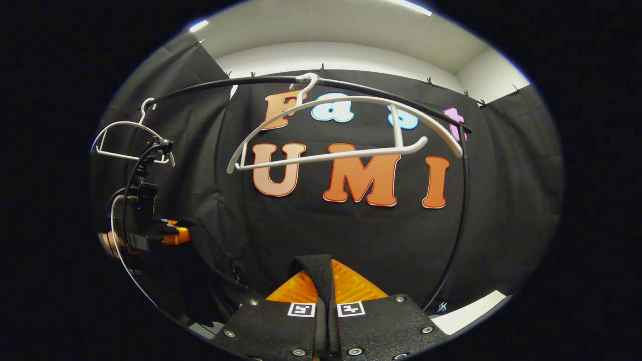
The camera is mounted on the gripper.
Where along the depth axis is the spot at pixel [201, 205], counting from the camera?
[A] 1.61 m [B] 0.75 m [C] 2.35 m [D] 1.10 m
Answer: B
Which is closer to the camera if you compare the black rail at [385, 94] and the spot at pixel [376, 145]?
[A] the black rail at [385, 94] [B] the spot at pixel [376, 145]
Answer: A
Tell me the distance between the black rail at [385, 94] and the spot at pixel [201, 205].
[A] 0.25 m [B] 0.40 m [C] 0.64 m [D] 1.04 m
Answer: D
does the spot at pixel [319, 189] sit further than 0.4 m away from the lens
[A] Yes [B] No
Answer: A
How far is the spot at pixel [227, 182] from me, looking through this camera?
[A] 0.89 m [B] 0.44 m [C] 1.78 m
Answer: A
